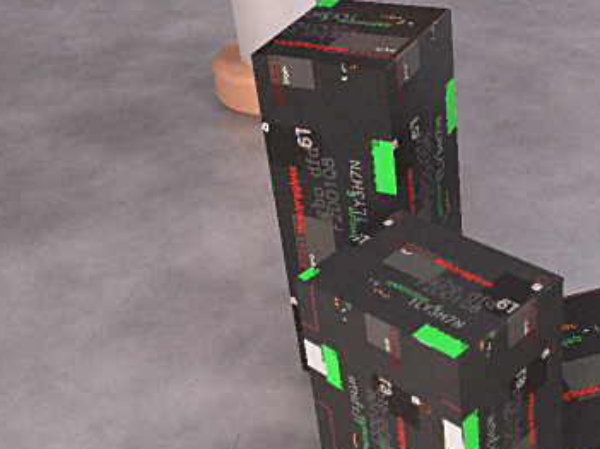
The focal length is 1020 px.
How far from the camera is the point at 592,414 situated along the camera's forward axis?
503 mm

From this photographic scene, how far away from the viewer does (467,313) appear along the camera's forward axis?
0.38 metres

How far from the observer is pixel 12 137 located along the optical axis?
0.91 metres

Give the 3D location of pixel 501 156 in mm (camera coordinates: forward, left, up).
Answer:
(773, -154, 52)

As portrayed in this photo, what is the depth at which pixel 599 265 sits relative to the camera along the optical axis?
0.64 meters

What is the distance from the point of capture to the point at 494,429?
39.6cm

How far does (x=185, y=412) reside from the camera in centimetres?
57.7

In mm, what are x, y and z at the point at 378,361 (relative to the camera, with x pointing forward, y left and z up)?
(399, -31, -54)

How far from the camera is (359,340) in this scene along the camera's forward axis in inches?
15.82

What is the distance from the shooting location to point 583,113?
813 mm

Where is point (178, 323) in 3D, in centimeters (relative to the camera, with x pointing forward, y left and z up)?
(64.7, 7.7, -6.3)

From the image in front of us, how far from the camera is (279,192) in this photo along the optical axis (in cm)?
52.5
